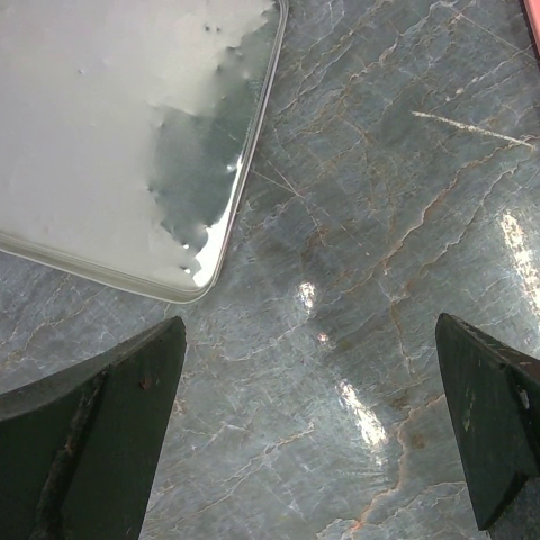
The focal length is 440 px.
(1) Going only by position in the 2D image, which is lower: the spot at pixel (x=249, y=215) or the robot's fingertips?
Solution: The robot's fingertips
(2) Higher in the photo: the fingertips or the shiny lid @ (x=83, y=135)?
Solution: The shiny lid @ (x=83, y=135)
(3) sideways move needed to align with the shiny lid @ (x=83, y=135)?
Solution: 5.2 inches left
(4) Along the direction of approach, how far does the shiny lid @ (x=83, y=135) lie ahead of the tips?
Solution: Approximately 5.6 inches
